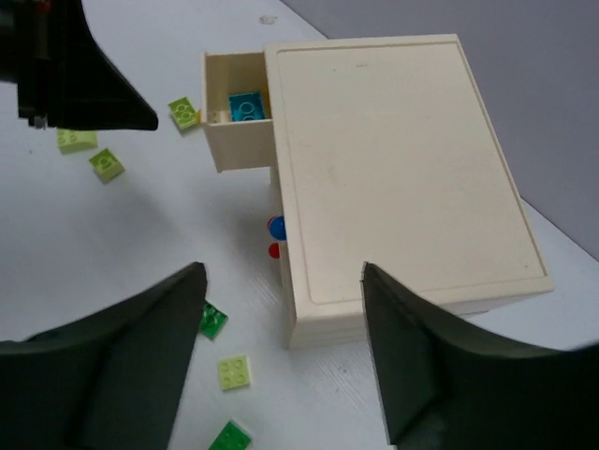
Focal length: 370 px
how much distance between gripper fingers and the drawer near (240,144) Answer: Around 18.3 cm.
